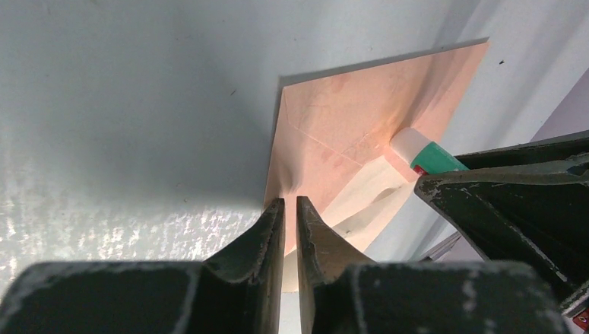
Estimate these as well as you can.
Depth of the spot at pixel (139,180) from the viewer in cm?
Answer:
9.4 centimetres.
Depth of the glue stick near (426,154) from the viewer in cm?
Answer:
17.6 centimetres.
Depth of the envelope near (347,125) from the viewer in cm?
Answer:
14.9 centimetres.
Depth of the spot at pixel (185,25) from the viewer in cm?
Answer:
7.6 centimetres.
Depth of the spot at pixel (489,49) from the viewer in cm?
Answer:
20.8 centimetres.
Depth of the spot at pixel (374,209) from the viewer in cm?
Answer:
24.0 centimetres.
